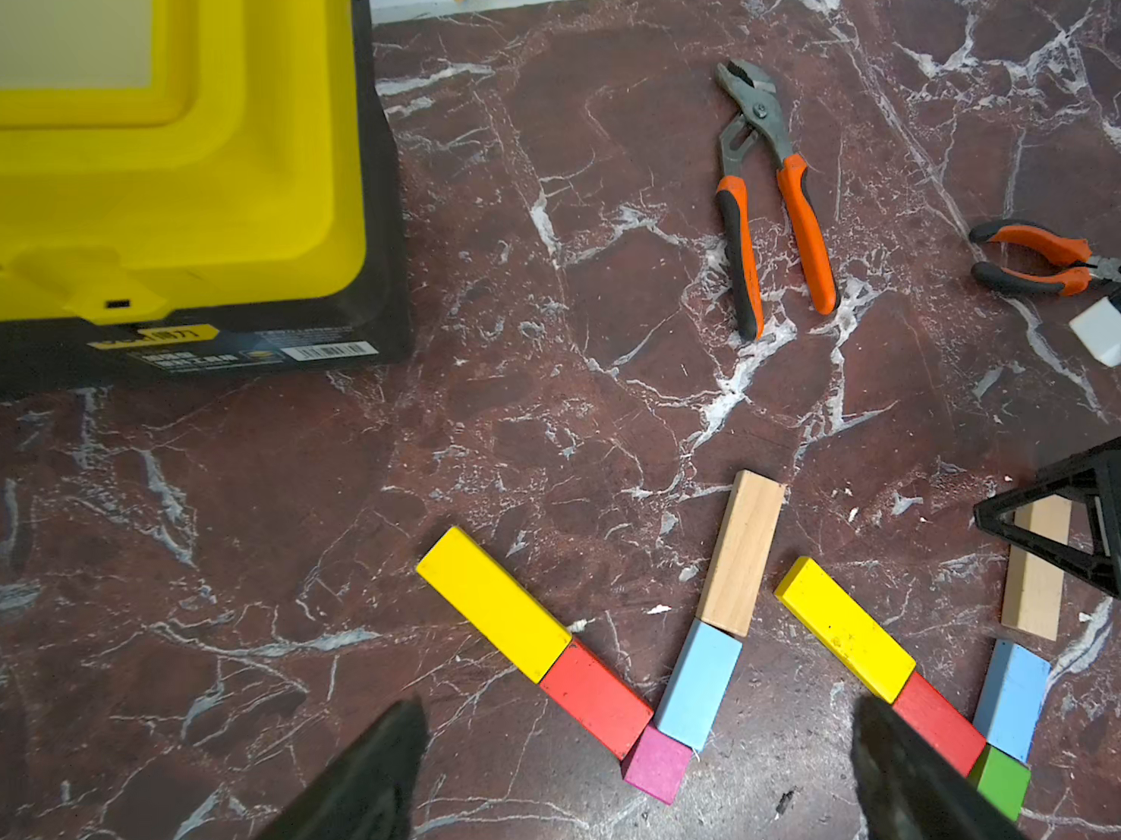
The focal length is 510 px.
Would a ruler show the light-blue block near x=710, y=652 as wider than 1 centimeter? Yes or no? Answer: yes
